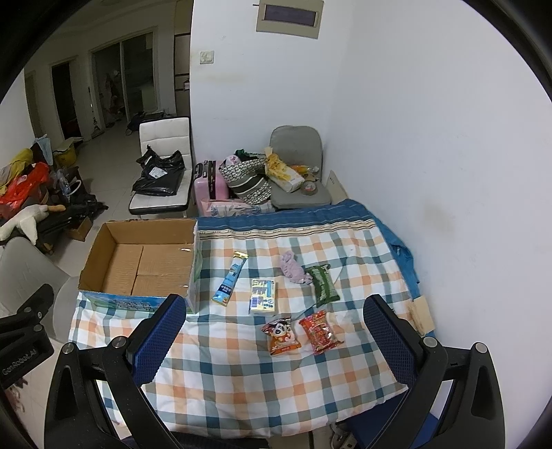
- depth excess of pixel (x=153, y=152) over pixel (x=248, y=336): 76 cm
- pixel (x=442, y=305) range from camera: 50 cm
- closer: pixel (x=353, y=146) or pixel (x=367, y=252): pixel (x=367, y=252)
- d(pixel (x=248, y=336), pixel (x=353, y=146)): 107 cm
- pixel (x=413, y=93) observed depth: 54 cm
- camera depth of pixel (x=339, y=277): 61 cm
